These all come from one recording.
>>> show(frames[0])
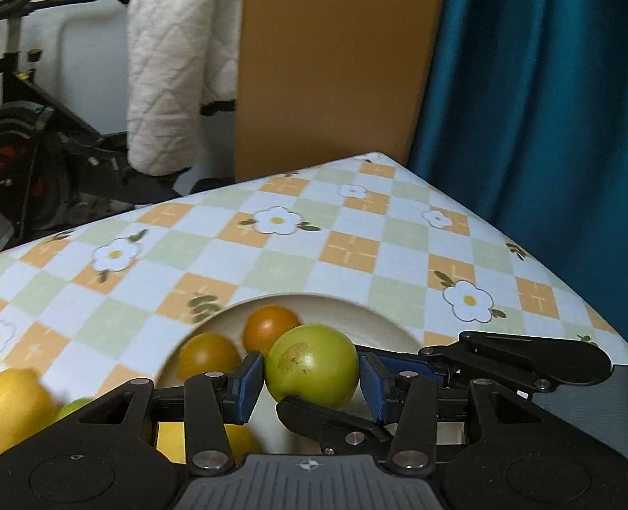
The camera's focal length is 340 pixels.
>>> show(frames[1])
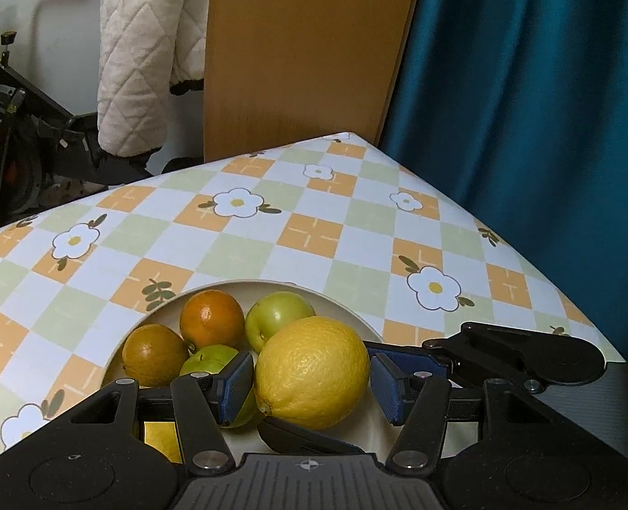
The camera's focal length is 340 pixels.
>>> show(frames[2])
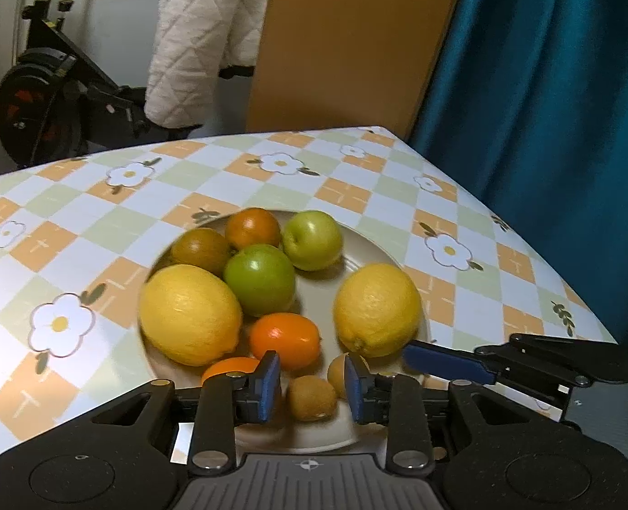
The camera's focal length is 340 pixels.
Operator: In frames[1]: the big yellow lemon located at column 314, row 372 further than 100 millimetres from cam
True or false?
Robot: True
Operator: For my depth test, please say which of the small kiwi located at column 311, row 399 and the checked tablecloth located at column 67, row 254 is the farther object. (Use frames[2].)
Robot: The checked tablecloth
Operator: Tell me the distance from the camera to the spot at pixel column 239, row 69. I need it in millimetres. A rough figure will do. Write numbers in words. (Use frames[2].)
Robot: Six hundred ninety-nine millimetres
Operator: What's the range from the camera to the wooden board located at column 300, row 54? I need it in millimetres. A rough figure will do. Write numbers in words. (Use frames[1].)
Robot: Four hundred sixty-four millimetres
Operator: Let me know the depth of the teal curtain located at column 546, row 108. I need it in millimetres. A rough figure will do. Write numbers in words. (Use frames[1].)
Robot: Three hundred fifty millimetres
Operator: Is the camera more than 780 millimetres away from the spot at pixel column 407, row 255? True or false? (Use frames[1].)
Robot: False
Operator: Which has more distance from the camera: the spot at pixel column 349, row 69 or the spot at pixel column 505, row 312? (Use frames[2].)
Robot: The spot at pixel column 349, row 69
